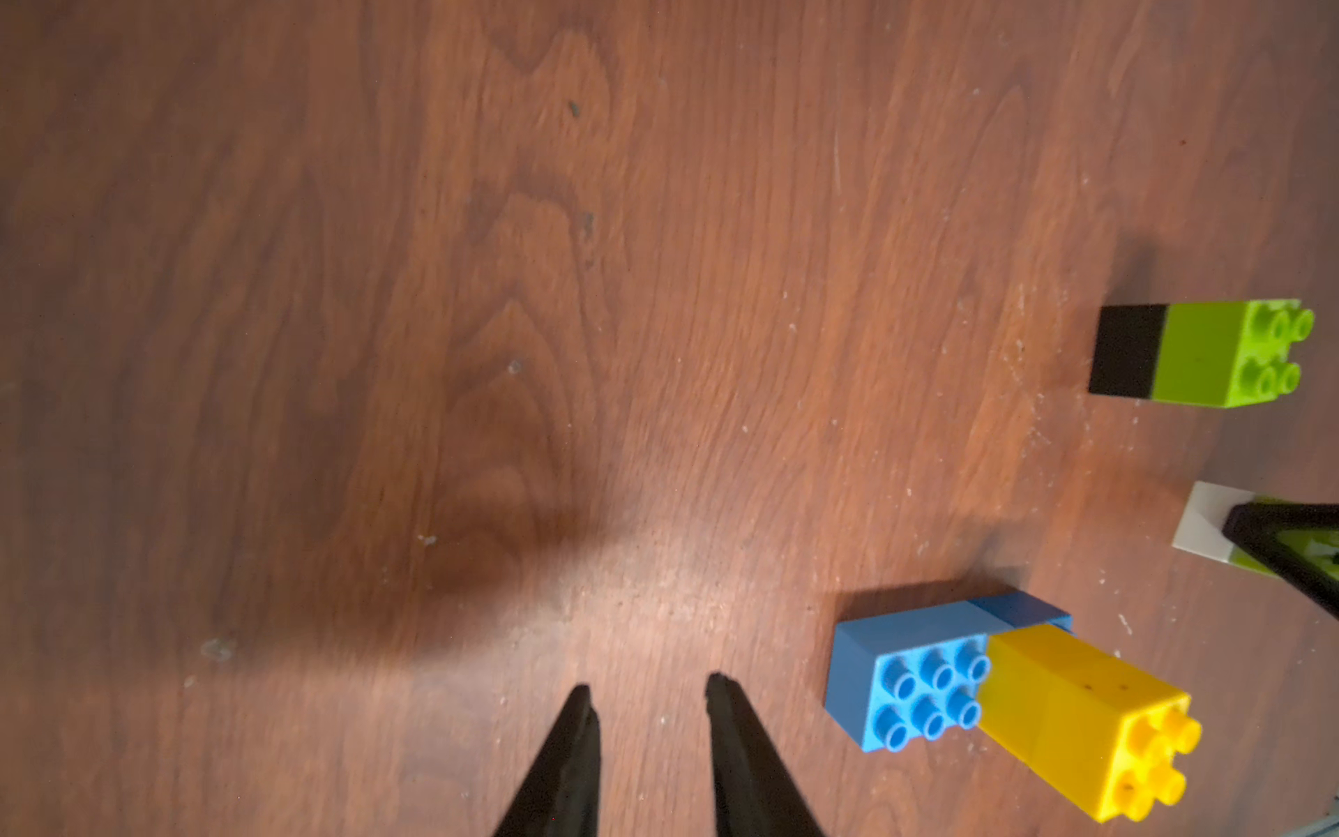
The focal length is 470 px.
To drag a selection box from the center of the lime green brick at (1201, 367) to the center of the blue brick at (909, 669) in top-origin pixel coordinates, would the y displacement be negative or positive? positive
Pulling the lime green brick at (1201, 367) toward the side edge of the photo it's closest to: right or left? right
